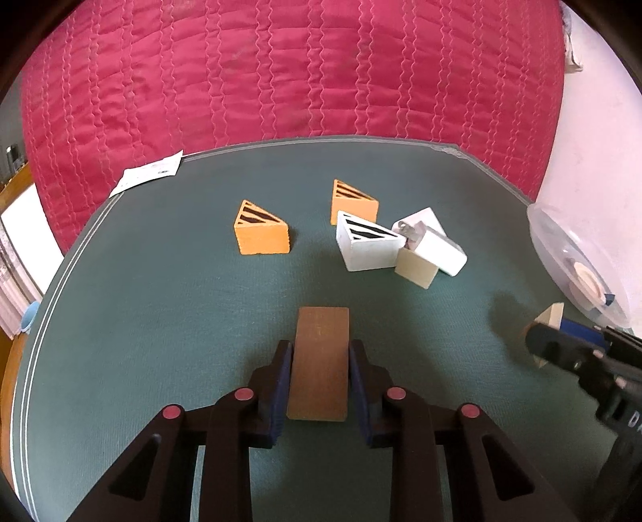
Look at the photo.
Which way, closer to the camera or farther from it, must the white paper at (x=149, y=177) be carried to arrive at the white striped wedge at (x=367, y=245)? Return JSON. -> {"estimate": "closer"}
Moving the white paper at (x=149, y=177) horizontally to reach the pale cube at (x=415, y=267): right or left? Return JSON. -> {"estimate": "right"}
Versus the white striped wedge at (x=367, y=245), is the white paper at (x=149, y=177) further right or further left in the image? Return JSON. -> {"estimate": "left"}
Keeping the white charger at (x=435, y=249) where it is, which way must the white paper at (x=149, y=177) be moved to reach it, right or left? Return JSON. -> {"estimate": "right"}
